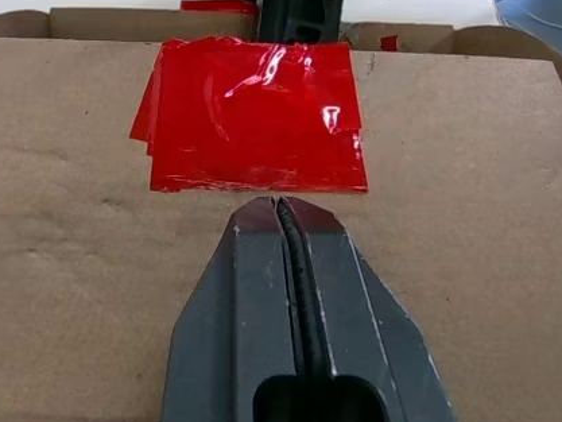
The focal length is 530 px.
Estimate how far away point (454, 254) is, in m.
0.102
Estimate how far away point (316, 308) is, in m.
0.064
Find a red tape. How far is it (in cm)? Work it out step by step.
Position in the image: (235, 113)
Edge pixels: (136, 114), (359, 114)
Apparent size = 359 - 136 = 223 px
Real size ≈ 5.0 cm
Distance from the camera = focal length · real size / apparent size = 530 · 5.0 / 223 = 11.9 cm
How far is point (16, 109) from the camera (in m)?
0.119
